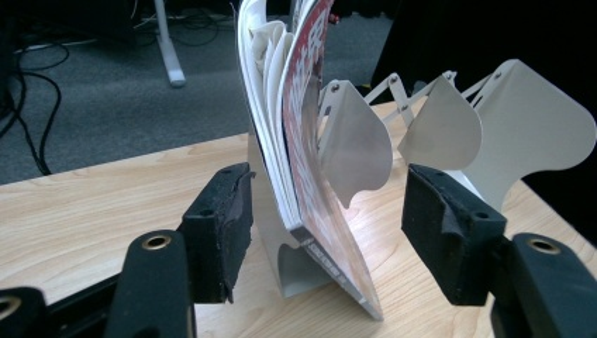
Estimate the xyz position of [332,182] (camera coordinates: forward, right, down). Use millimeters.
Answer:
(382, 43, 16)

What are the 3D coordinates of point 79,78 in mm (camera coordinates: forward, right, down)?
(1387, -1003, -418)

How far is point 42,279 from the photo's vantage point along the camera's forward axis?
11.33 inches

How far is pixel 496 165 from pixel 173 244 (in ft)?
1.544

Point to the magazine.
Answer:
[310, 162]

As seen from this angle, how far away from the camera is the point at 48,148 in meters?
1.122

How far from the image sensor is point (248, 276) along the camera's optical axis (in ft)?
1.060

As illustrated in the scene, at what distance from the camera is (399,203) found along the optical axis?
420 millimetres

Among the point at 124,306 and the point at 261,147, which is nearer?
the point at 124,306

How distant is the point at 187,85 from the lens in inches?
58.30

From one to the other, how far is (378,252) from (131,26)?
5.015 ft

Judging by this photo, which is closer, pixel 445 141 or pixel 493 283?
pixel 493 283

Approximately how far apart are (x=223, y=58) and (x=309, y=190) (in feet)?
5.558

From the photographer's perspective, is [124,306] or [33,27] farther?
[33,27]

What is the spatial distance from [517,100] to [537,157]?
0.244 ft

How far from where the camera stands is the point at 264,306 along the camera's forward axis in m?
0.307

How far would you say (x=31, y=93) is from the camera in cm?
127.7

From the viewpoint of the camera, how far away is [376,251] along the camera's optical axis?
1.208 feet
